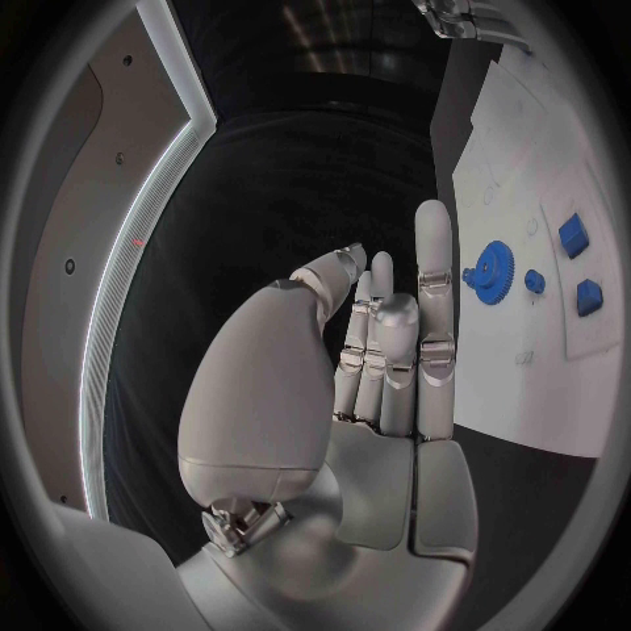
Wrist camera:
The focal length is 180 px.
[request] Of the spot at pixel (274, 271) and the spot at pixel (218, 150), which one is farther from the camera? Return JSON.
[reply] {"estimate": "spot at pixel (218, 150)"}
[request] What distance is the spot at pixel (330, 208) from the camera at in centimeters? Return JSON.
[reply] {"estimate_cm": 59.0}
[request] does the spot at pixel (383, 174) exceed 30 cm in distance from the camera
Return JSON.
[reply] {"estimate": true}
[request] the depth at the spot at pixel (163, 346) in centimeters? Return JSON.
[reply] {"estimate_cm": 59.6}
